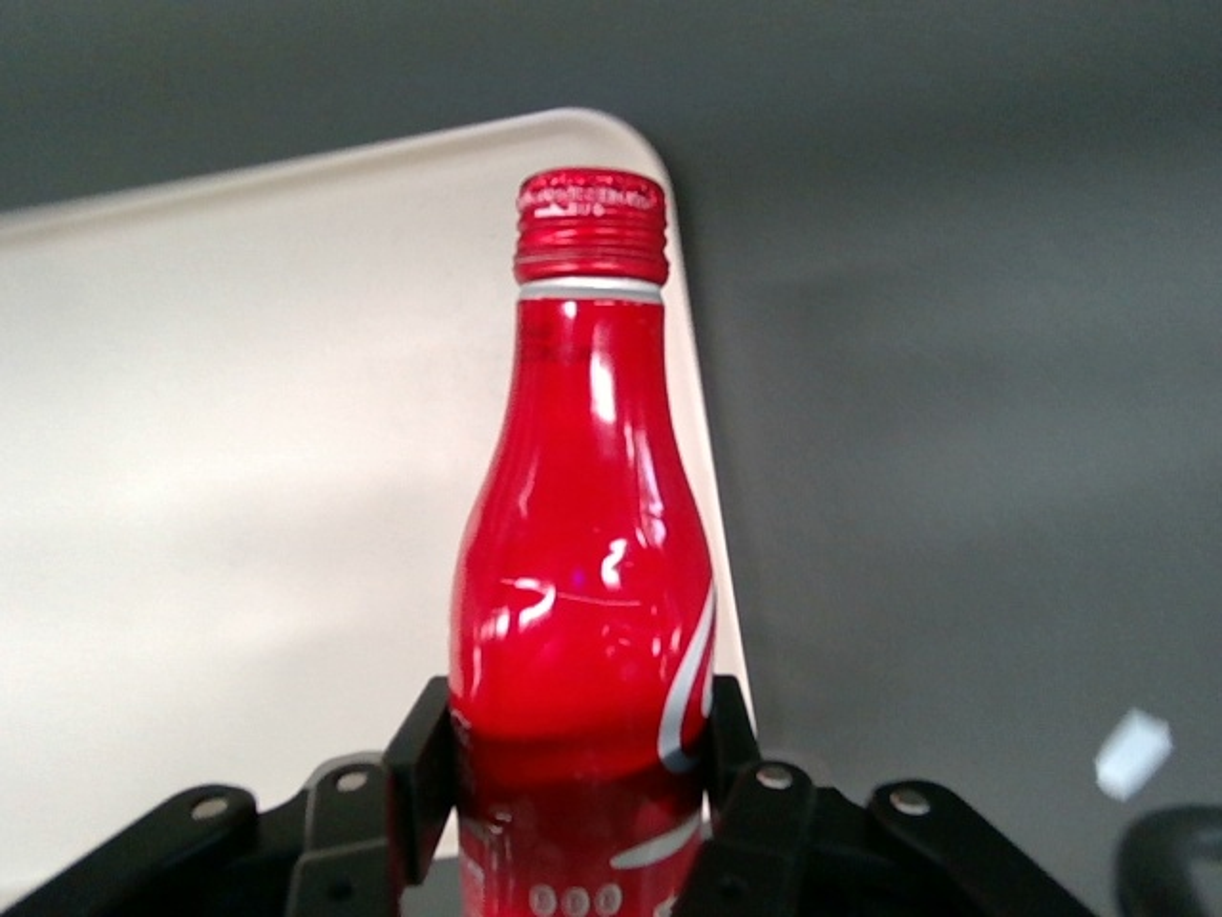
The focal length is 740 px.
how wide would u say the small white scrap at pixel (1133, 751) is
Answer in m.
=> 0.024 meters.
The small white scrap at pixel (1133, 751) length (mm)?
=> 36 millimeters.
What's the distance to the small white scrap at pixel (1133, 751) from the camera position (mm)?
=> 284 millimeters.
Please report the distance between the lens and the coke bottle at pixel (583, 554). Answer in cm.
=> 11.9 centimeters.
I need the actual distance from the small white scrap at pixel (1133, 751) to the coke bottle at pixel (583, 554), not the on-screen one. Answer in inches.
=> 11.1 inches.
